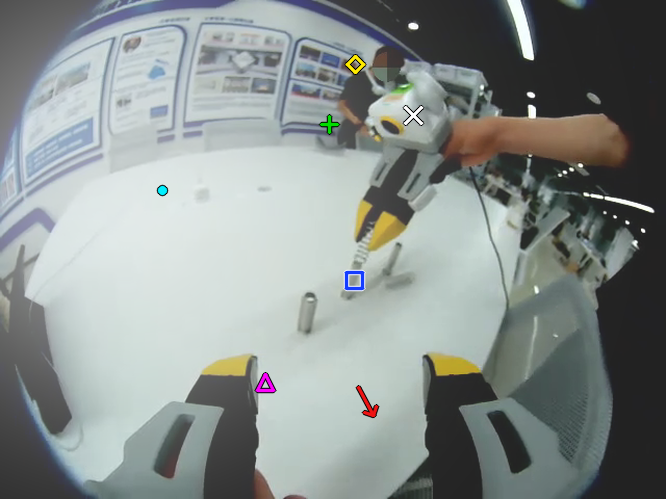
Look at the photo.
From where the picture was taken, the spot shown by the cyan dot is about 45 centimeters away.
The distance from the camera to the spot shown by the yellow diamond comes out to 197 centimeters.
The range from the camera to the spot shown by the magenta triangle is 18 centimeters.
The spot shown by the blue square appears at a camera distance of 27 centimeters.
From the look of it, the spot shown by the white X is 17 centimeters from the camera.
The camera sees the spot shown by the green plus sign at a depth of 238 centimeters.
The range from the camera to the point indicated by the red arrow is 17 centimeters.
